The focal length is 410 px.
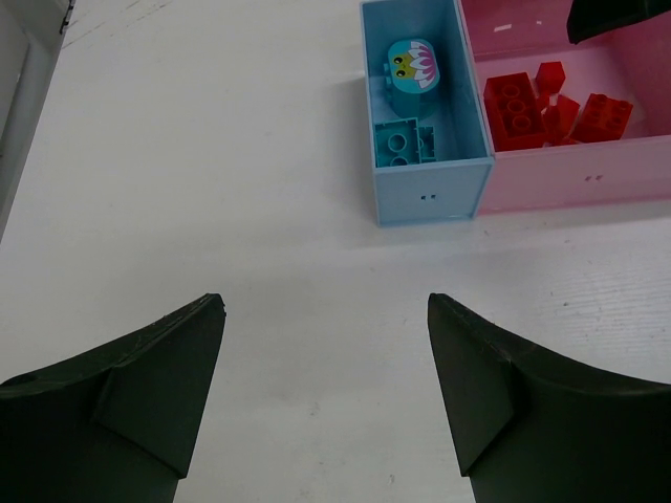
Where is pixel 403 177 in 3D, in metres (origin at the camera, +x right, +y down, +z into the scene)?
(0.041, -0.051, 0.261)

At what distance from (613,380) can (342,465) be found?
0.739 feet

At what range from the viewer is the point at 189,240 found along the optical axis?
1.118 feet

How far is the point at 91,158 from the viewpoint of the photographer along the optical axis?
1.289 ft

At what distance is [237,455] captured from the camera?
270mm

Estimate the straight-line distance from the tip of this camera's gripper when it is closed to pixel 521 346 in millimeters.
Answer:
74

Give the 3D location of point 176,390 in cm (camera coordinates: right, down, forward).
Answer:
(-4.3, 3.5, 10.8)

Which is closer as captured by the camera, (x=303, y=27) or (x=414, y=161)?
(x=414, y=161)

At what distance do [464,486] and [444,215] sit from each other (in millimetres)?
231

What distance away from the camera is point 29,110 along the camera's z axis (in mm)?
533

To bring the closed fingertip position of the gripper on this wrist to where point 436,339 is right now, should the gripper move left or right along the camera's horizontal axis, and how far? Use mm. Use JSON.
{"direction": "right", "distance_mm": 38}

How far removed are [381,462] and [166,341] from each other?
0.201m

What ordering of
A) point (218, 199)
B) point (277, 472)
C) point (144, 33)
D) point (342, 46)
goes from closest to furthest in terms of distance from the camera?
1. point (277, 472)
2. point (218, 199)
3. point (342, 46)
4. point (144, 33)

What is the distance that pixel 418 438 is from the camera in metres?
0.259

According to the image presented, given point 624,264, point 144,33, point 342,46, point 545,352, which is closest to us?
point 545,352

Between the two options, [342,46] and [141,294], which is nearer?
[141,294]

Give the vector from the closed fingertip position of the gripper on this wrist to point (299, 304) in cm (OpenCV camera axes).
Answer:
(-2.3, 1.9, 15.6)

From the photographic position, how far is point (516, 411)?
7.4cm

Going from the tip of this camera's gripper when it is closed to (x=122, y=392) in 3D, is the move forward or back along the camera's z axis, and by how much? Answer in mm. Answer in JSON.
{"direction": "back", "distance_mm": 67}

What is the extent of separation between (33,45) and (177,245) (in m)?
0.474

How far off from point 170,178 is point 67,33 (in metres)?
0.277

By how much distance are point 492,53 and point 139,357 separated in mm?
391

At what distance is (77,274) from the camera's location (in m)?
0.342

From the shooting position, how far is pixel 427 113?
34.9cm

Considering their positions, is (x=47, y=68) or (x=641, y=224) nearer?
(x=641, y=224)

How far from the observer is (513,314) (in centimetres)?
28.3

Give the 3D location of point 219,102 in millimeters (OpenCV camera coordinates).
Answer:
(-116, -152, 400)
